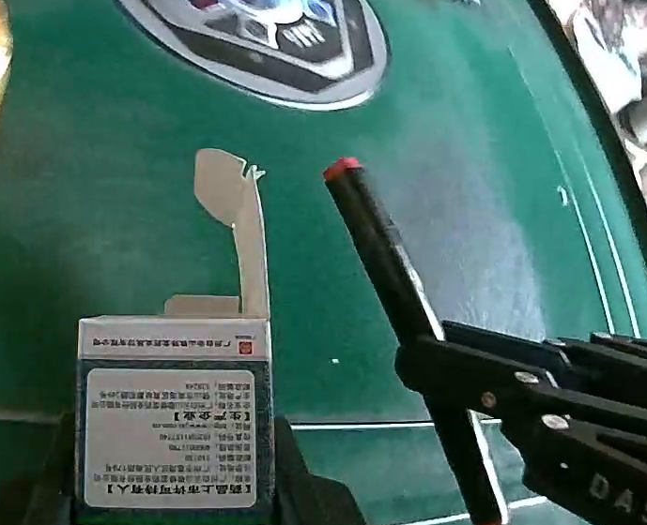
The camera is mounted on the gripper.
The distance between the camera and the spot at pixel (471, 3) comes out to 20 inches.
As the crow flies, the spot at pixel (106, 130) to the spot at pixel (536, 296) is 10 inches.
Between the spot at pixel (262, 466) and the spot at pixel (531, 51), the more distant from the lens is the spot at pixel (531, 51).
